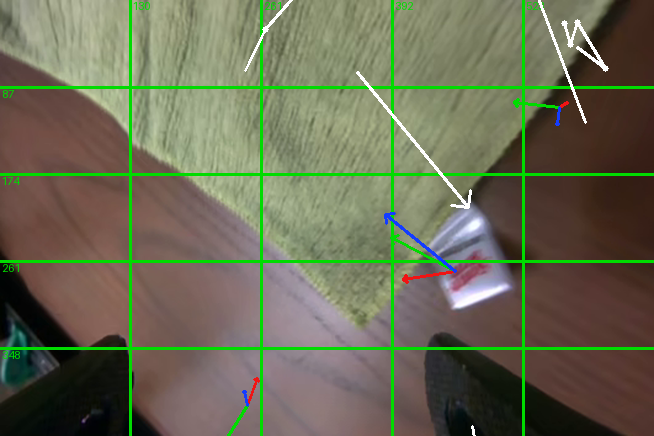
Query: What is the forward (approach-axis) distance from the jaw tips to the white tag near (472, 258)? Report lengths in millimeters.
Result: About 41 millimetres
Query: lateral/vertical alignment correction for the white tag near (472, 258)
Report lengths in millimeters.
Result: 65 millimetres to the right; 6 millimetres up
